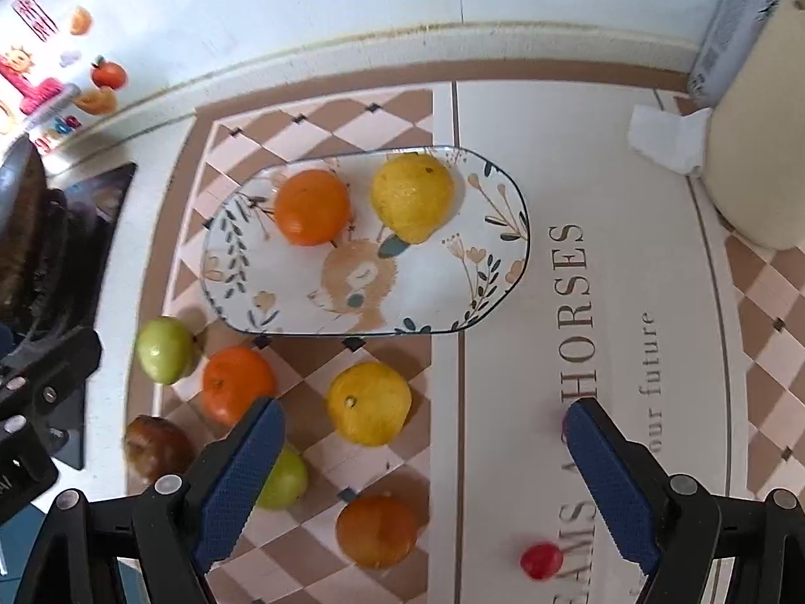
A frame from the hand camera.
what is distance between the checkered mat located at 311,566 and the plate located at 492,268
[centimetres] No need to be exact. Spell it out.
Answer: Twenty-eight centimetres.
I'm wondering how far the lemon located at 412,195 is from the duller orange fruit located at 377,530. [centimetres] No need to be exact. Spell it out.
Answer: Twenty-two centimetres.
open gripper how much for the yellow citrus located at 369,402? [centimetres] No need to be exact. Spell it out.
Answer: Five centimetres.
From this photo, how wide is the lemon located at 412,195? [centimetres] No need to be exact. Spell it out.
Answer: Six centimetres.
